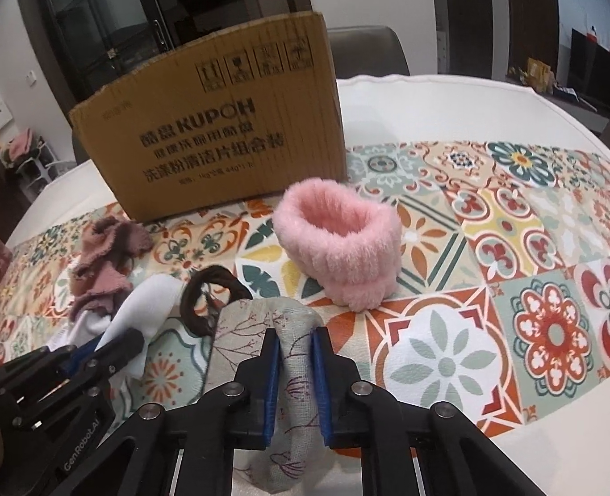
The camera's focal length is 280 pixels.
1. Which sits closer to the camera, the surface at (469,302) or the surface at (426,69), in this frame?
the surface at (469,302)
2. Where along the depth axis is the surface at (384,282), counting from the camera? (in m) No need to be exact.
0.15m
3. Estimate depth: the surface at (225,60). (in m) No need to be exact.
0.15m
